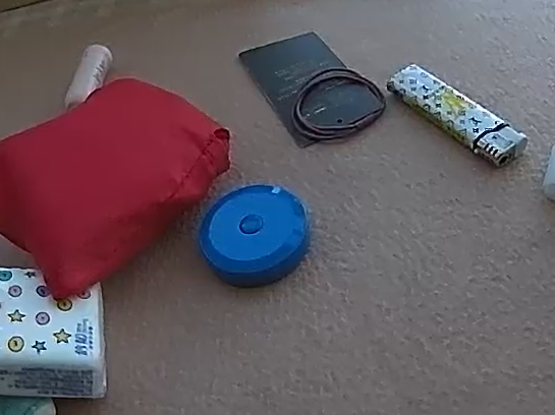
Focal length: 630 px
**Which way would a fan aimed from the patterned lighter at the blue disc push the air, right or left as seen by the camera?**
left

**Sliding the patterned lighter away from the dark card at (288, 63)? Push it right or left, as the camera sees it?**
right

